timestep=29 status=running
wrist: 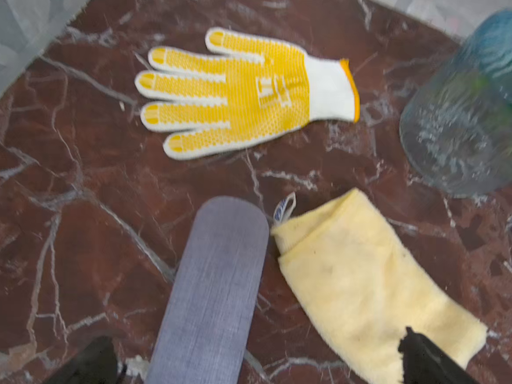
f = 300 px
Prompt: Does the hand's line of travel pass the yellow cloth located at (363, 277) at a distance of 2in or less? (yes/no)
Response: no

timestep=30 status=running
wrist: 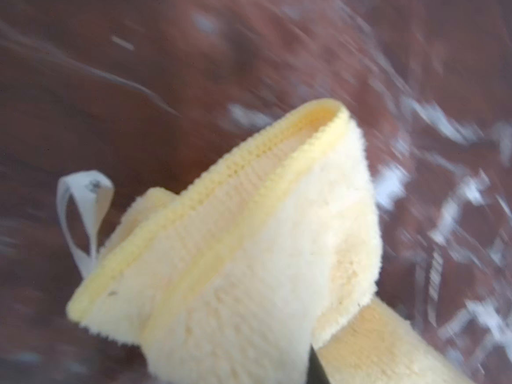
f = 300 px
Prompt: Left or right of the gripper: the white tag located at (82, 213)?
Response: left

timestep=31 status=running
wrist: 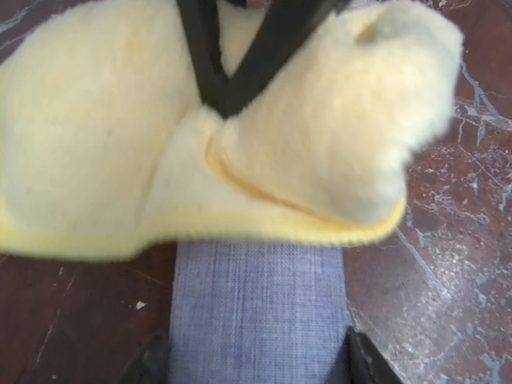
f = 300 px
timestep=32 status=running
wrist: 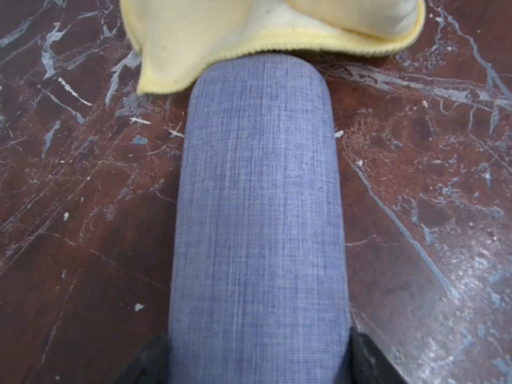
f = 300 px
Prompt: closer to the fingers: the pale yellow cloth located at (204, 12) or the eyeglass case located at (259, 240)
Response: the eyeglass case

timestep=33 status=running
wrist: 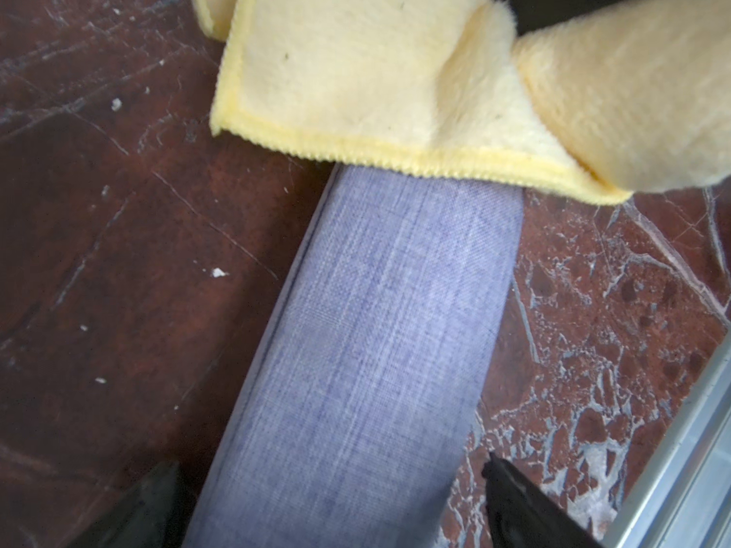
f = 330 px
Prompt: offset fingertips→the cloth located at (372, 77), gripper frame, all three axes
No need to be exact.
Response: 0in to the right, 4in up and 2in forward

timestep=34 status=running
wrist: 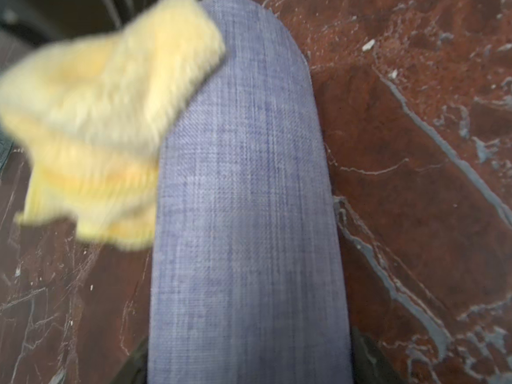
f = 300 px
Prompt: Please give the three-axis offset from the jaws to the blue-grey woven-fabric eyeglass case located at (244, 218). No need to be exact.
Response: 0in to the left, 2in up and 0in forward

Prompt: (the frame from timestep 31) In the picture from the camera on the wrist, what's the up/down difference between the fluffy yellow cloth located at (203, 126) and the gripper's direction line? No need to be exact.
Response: 2in up

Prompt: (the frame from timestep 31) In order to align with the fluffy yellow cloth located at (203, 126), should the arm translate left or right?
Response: left

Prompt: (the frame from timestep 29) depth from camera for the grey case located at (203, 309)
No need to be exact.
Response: approx. 8in

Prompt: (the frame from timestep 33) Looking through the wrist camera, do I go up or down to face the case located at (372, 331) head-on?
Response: up

